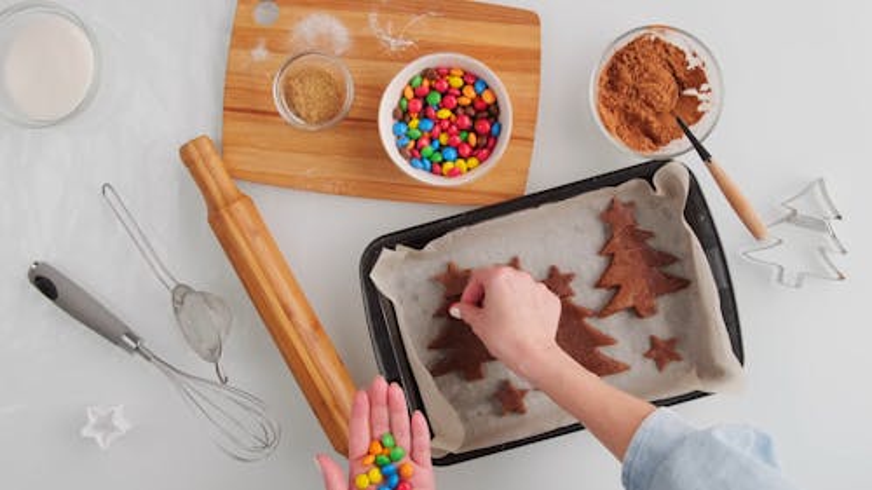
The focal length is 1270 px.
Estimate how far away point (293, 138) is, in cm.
128.7
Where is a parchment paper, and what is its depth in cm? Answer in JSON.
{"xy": [581, 257], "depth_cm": 126.3}
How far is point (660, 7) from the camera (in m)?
1.29
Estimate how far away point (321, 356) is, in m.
1.25
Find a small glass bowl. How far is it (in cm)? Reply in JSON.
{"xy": [694, 58], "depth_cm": 126.3}
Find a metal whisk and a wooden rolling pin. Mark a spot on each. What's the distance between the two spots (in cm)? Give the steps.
Metal whisk: pixel (197, 393), depth ≈ 130.2 cm
Wooden rolling pin: pixel (274, 293), depth ≈ 124.7 cm
Gap in the image plane ≈ 13.5 cm
Depth gap = 130.2 − 124.7 = 5.5 cm
Distance = √(gap in the image plane² + depth gap²) = √(13.5² + 5.5²) = 14.6 cm
